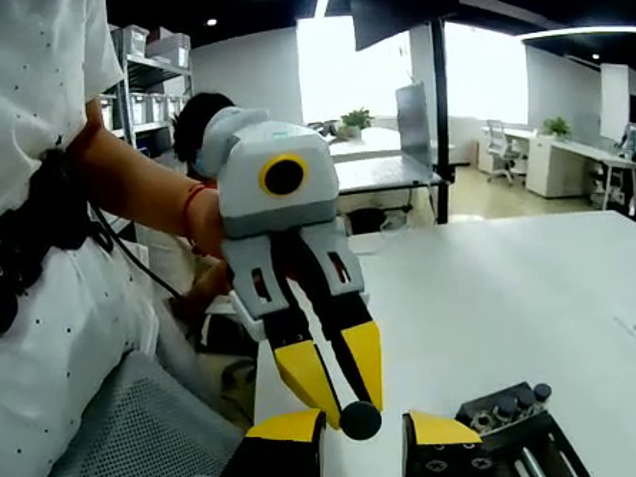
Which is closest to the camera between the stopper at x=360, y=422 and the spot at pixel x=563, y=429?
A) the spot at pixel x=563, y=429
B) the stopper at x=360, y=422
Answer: B
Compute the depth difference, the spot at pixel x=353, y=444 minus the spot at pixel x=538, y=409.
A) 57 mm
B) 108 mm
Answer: A
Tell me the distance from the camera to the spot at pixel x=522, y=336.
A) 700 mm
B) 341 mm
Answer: B
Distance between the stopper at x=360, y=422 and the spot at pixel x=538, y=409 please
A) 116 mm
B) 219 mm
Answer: B
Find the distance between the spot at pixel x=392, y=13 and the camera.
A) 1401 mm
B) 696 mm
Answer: B
